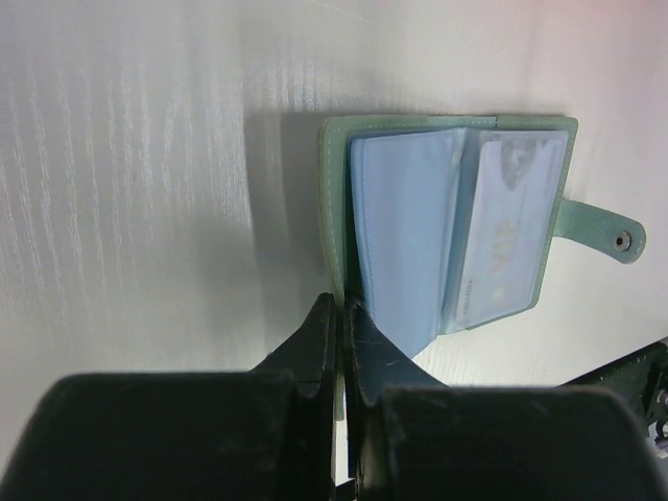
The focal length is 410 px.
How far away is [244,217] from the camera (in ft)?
0.452

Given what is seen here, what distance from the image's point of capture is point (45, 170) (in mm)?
107

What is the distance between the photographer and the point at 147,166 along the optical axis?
11.8 centimetres

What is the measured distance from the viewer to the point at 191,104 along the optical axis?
0.390ft

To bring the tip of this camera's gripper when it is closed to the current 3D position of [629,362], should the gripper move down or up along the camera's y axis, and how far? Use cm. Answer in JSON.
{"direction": "down", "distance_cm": 7.5}

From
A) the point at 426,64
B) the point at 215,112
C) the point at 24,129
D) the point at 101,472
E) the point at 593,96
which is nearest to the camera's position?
the point at 101,472

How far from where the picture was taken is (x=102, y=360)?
0.423ft

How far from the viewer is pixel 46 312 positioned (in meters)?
0.117

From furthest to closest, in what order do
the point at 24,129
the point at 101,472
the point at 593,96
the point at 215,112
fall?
the point at 593,96 → the point at 215,112 → the point at 24,129 → the point at 101,472

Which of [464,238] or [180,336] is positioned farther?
[464,238]

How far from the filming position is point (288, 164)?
0.140 meters

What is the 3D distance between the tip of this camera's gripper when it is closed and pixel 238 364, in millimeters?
46

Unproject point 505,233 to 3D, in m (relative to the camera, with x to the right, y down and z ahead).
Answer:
(0.076, -0.008, 0.185)

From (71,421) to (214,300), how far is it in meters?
0.112

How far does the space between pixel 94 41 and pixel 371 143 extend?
0.078m

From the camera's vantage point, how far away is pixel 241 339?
152 millimetres

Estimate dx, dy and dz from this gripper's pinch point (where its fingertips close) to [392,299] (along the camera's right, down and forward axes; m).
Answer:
(0.019, -0.002, 0.001)

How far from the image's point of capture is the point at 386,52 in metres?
0.144

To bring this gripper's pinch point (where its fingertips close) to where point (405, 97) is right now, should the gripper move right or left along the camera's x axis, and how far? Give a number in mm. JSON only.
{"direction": "right", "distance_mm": 24}

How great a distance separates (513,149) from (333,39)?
87 millimetres

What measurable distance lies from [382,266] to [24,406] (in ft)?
0.392

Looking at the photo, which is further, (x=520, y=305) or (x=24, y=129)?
(x=520, y=305)

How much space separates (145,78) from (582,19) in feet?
0.634

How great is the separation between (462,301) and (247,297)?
0.095 meters

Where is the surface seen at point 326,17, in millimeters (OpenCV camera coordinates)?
(-4, -75, 130)

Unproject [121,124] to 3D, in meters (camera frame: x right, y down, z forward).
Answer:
(-0.060, -0.035, 0.112)

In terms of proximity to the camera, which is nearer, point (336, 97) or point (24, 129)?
point (24, 129)
